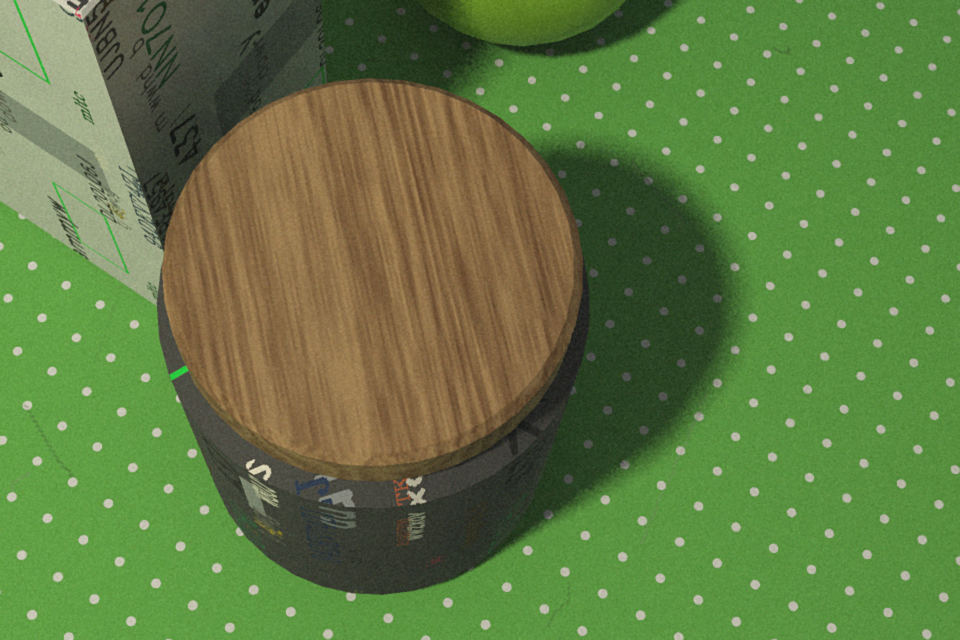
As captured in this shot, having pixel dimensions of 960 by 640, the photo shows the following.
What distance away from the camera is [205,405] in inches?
11.85

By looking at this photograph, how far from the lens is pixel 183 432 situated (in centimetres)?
40.0

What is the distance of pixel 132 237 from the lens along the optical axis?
1.207 ft

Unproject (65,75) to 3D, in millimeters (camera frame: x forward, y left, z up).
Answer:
(297, 80, 47)

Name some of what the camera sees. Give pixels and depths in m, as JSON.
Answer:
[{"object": "jar", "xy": [374, 329], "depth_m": 0.291}]

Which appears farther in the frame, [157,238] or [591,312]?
[591,312]

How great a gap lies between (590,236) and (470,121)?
12.5 centimetres

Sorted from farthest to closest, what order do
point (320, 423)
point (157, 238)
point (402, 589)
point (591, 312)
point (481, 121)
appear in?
point (591, 312) → point (402, 589) → point (157, 238) → point (481, 121) → point (320, 423)

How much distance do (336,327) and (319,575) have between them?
0.327 ft

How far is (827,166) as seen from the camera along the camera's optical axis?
43.8cm

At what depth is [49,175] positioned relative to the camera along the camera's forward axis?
0.367 metres

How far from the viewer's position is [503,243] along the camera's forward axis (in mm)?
298

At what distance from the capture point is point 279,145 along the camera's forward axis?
0.995 ft

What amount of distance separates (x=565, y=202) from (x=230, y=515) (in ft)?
0.445

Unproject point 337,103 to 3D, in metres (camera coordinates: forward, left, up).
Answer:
(0.307, 0.028, 0.043)

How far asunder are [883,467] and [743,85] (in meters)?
0.118

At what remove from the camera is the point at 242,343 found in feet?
0.945

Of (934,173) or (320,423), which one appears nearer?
(320,423)
